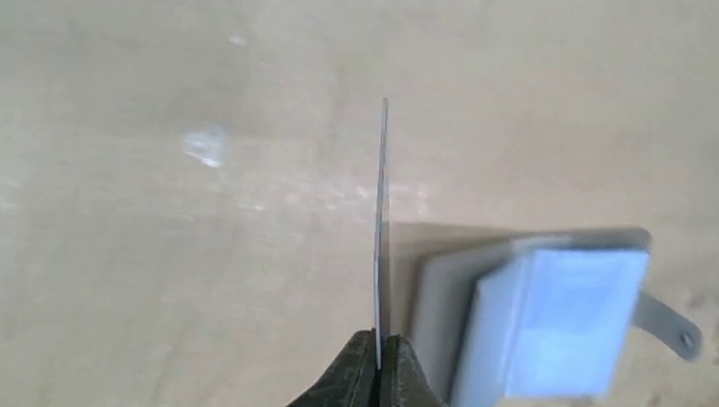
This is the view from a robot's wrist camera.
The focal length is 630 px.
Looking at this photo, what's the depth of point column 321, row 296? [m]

In camera coordinates, point column 321, row 296 has a depth of 0.297m.

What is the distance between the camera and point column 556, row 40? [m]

Point column 556, row 40 has a depth from the camera of 0.290m.

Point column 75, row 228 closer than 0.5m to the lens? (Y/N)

Y

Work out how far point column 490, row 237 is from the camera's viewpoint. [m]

The z-distance from the camera to point column 490, row 237 is 0.318m.

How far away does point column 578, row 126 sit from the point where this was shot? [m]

The camera sees point column 578, row 126 at a depth of 0.311m.

